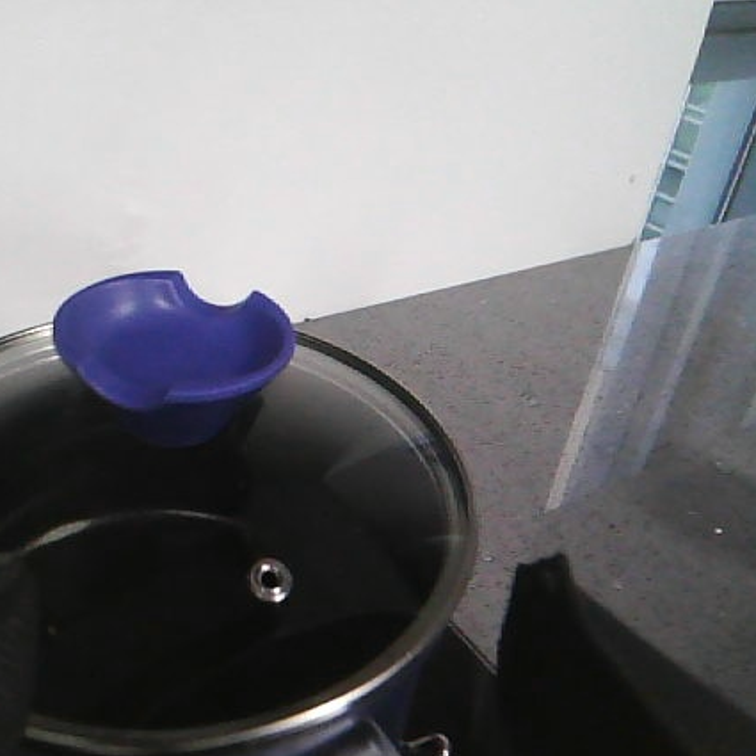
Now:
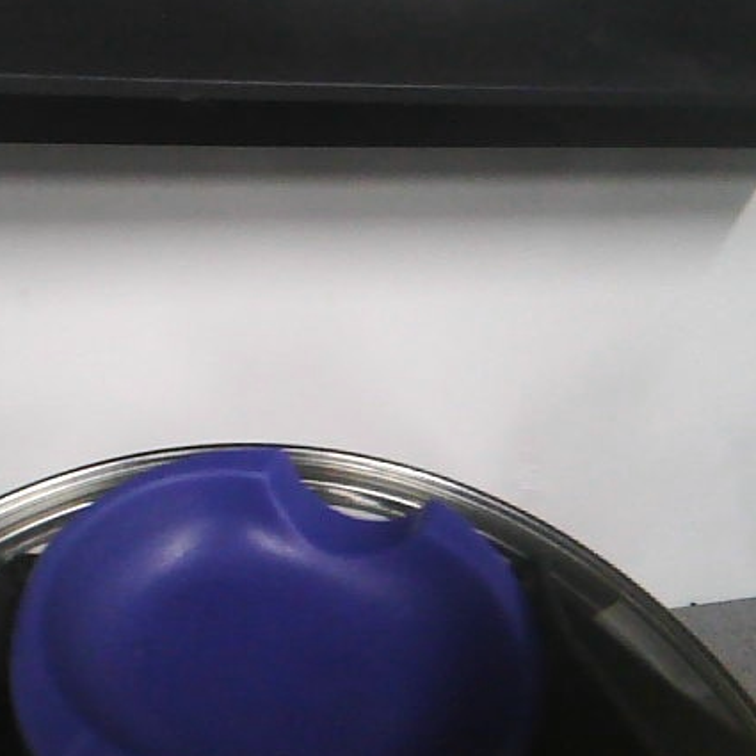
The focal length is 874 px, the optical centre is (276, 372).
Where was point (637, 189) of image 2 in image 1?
out of view
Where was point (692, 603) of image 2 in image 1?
[307, 318]
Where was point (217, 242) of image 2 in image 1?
out of view
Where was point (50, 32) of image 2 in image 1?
out of view
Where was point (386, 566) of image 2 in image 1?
moved
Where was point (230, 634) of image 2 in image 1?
moved
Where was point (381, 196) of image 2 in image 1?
out of view
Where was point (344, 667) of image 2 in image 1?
moved
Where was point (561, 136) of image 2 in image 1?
out of view
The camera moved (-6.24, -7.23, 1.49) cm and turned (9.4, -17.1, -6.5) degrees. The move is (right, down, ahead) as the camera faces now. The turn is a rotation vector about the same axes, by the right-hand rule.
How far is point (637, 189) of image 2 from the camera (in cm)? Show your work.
Same point in image 1: out of view, so can't triangulate
Depth by eye ~ 42.3 cm
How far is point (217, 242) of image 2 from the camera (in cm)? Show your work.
Same point in image 1: out of view, so can't triangulate
Depth by eye ~ 38.6 cm
